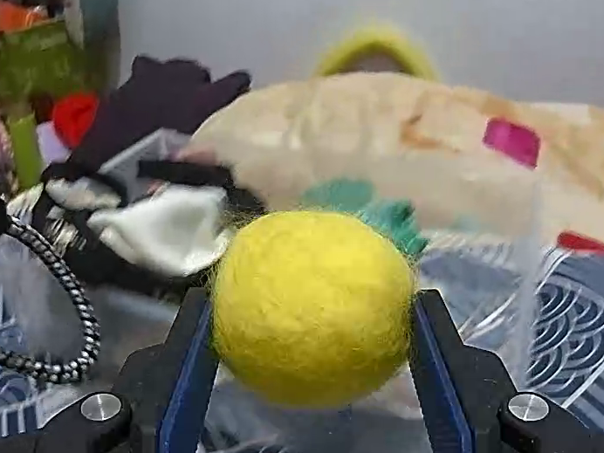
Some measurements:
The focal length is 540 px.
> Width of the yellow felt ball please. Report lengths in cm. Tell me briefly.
The estimated width of the yellow felt ball is 4.1 cm.
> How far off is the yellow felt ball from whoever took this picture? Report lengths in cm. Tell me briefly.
The distance from the camera to the yellow felt ball is 10.2 cm.
